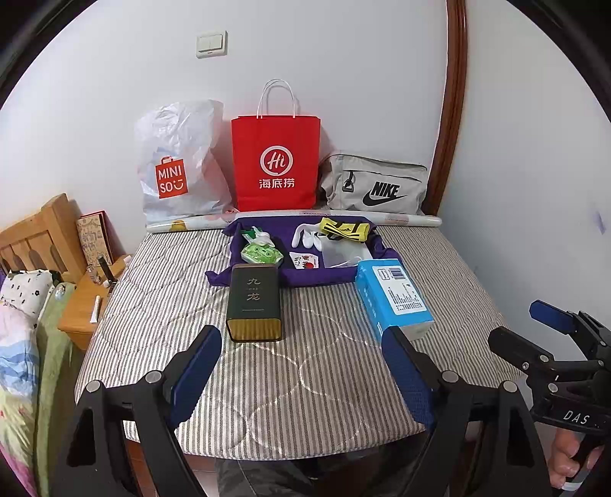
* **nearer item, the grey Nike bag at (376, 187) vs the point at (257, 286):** The point at (257, 286).
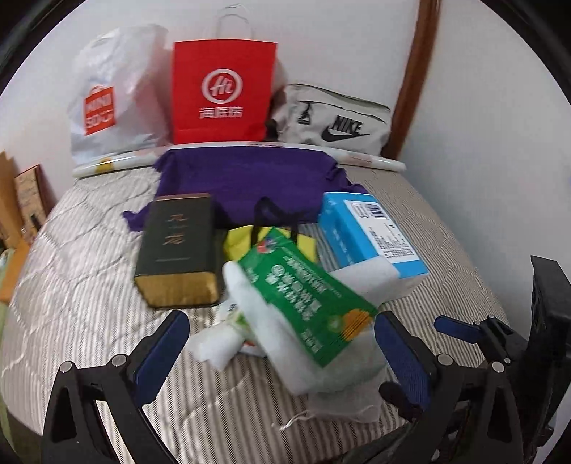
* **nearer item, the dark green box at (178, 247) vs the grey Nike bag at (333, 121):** The dark green box.
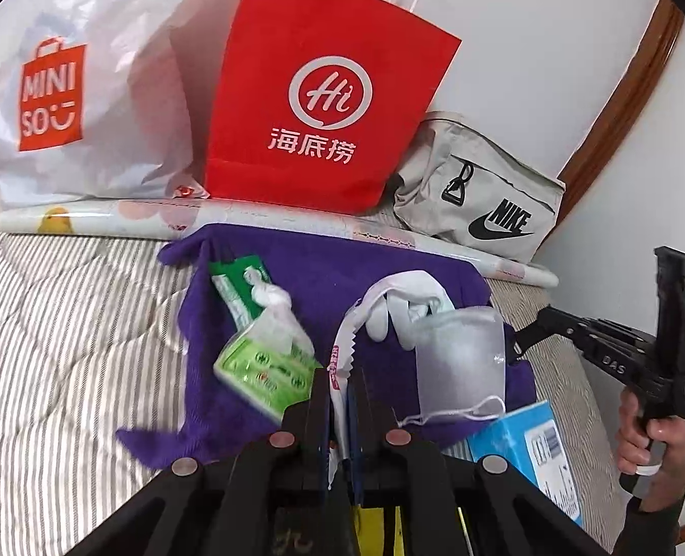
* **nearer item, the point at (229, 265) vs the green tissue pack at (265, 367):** The green tissue pack at (265, 367).
